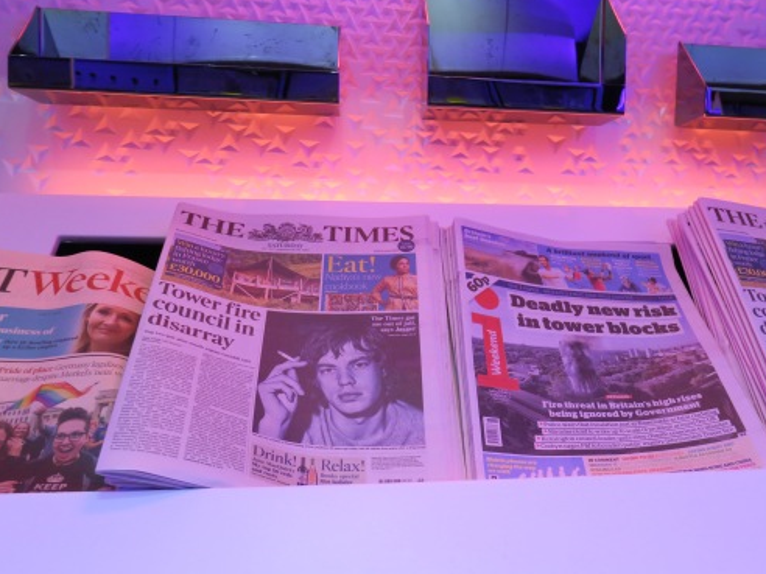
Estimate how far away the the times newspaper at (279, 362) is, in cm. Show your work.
Opposite edges: (102, 442), (461, 439)
Actual size ≈ 30.5 cm
Size in the image = √((461 − 102)² + (442 − 439)²) = 359 px
Focal length ≈ 740 px
Distance from the camera = focal length × actual size ÷ size in the image = 740 × 30.5 ÷ 359 = 62.9 cm
